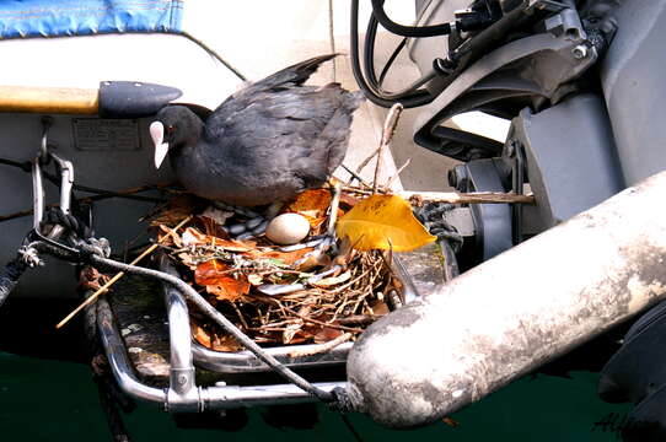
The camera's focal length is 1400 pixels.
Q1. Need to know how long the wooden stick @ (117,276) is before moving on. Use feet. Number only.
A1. 0.7

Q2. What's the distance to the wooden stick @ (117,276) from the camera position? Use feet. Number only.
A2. 5.2

